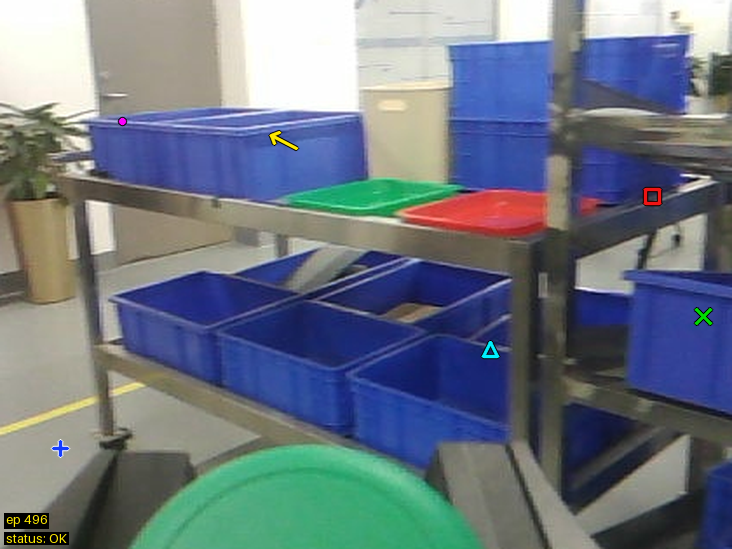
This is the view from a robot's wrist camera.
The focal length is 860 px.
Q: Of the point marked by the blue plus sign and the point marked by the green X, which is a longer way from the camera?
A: point marked by the blue plus sign
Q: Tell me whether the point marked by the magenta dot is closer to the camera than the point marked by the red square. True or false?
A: false
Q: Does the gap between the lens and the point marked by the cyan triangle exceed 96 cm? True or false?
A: true
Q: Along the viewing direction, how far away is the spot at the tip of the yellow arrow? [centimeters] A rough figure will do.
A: 195
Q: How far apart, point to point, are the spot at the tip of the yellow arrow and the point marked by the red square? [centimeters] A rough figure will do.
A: 82
